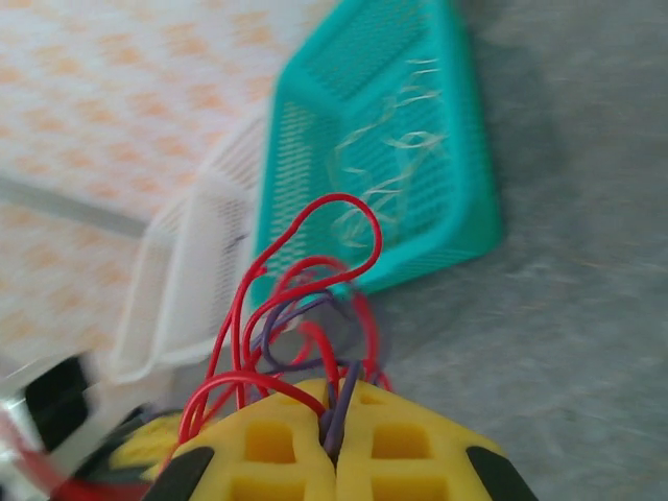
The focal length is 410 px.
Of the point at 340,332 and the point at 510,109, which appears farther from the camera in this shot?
the point at 340,332

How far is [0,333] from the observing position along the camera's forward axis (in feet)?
2.315

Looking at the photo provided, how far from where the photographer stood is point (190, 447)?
0.064 metres

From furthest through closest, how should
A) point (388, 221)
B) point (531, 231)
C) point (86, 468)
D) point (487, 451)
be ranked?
point (388, 221) > point (531, 231) > point (86, 468) > point (487, 451)

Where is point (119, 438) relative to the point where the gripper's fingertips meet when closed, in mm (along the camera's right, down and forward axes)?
(-130, 78, 145)

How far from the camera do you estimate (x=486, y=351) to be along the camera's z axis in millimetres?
314

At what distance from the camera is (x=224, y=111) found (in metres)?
0.647

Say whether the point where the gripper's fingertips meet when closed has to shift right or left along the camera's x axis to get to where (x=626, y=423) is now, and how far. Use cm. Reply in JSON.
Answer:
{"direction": "right", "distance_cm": 16.6}

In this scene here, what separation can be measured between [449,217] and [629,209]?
128mm

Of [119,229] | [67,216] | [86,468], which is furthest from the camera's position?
[119,229]

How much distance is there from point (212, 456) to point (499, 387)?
0.925 ft

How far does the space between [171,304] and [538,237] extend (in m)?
0.525

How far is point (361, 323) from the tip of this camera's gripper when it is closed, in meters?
0.335

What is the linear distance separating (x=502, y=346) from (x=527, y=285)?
0.161 ft

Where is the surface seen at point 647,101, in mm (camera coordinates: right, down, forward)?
(212, -100, 277)

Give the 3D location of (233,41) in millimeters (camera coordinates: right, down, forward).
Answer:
(-140, -275, 541)

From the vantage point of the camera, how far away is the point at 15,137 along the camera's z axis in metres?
0.688

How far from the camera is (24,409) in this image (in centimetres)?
21.1

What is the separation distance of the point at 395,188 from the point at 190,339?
0.393 m

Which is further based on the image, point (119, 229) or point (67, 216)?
point (119, 229)

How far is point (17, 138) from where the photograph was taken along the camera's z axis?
691mm

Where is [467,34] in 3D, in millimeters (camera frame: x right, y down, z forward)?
(139, -229, 438)

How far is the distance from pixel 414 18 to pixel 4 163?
76.7 centimetres

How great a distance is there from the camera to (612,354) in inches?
9.81

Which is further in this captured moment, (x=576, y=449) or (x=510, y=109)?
(x=510, y=109)

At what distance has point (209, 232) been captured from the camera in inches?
27.44

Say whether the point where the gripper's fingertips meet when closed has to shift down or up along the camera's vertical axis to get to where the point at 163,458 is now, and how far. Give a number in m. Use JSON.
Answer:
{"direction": "down", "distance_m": 0.077}
